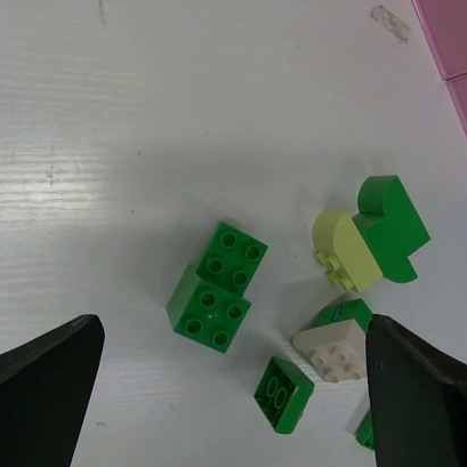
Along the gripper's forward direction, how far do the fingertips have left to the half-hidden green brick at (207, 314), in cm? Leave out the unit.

5.2

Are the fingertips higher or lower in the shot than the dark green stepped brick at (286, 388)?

higher

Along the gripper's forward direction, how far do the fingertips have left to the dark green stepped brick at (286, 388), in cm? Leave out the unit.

4.0

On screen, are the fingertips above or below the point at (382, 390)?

above

